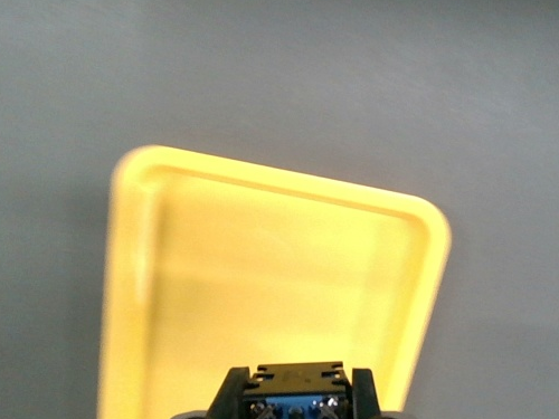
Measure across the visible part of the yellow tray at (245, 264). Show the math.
True span ≈ 26.9 cm
Edge pixels: (105, 284), (420, 344)
Apparent span = √((420 − 105)² + (344 − 284)²) = 321 px
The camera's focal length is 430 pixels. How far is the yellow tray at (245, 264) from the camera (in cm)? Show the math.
Depth = focal length × true span / apparent span = 430 × 26.9 / 321 = 36.0 cm
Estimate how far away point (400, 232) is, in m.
0.371
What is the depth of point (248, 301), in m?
0.389
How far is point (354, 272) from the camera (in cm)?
38.1
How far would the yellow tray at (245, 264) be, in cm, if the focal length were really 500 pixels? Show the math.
Depth = focal length × true span / apparent span = 500 × 26.9 / 321 = 41.9 cm
